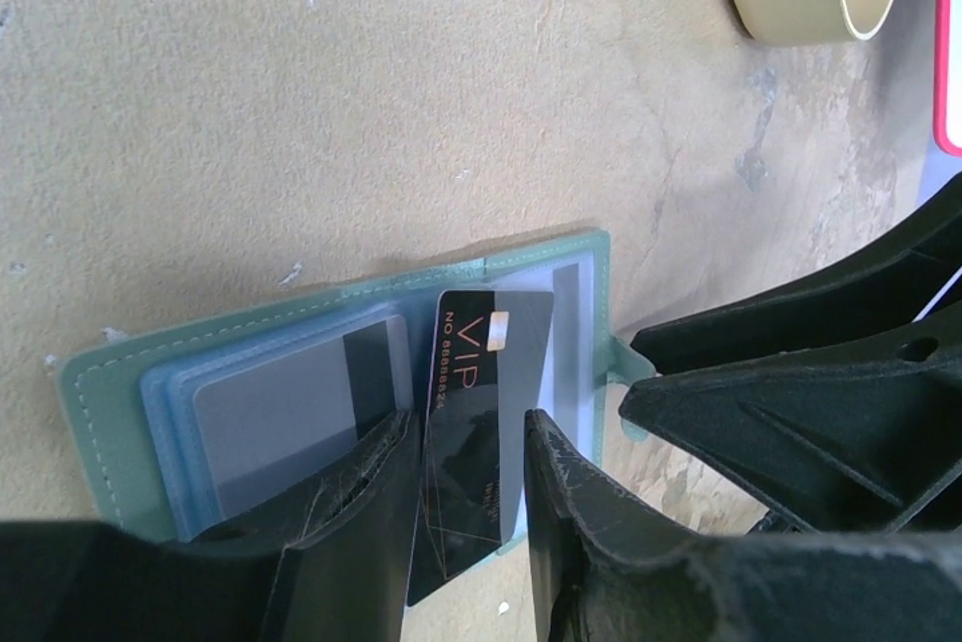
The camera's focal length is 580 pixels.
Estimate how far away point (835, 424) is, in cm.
16.3
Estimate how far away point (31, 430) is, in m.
0.10
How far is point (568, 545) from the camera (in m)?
0.07
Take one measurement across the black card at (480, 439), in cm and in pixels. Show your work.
Physical size ≈ 8.4 cm
Edge pixels: (468, 567), (496, 292)
Size in pixels = √((496 - 468)² + (567 - 292)²) = 276 px
